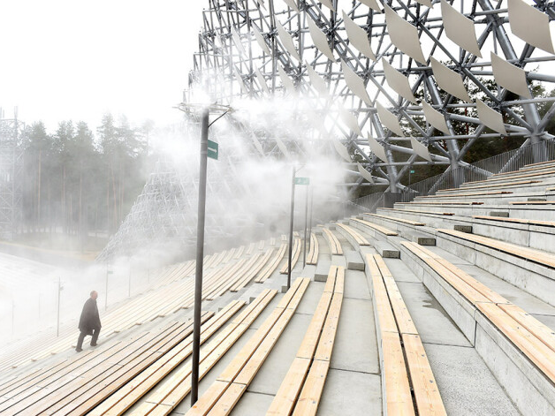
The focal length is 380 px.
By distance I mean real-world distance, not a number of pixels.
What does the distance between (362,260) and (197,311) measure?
526 cm

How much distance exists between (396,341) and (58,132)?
5749 centimetres

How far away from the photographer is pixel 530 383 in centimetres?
213

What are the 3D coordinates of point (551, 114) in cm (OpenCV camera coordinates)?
(1121, -383, 1559)

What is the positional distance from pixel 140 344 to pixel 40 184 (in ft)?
165

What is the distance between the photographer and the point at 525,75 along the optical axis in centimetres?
1359

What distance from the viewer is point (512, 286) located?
3.94 m

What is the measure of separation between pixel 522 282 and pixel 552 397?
223 centimetres

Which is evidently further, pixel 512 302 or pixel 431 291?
pixel 431 291

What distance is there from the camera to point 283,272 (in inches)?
401

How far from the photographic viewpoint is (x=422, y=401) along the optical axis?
2423 millimetres

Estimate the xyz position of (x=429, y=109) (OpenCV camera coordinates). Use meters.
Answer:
(6.65, -4.35, 16.69)

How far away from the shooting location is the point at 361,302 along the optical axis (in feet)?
18.4

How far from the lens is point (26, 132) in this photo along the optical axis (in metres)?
49.1

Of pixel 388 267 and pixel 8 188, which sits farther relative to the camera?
pixel 8 188

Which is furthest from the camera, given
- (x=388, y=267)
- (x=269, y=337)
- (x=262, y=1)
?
(x=262, y=1)

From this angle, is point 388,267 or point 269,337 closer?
point 269,337

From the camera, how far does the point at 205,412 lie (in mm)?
2917

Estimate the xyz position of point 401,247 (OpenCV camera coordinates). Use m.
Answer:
(2.38, 0.76, 7.29)

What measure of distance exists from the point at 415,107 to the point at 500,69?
7.27m

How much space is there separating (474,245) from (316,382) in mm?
3289

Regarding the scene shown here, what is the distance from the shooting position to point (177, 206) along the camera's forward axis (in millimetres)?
25640

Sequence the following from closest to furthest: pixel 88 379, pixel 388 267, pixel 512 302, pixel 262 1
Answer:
pixel 512 302
pixel 88 379
pixel 388 267
pixel 262 1
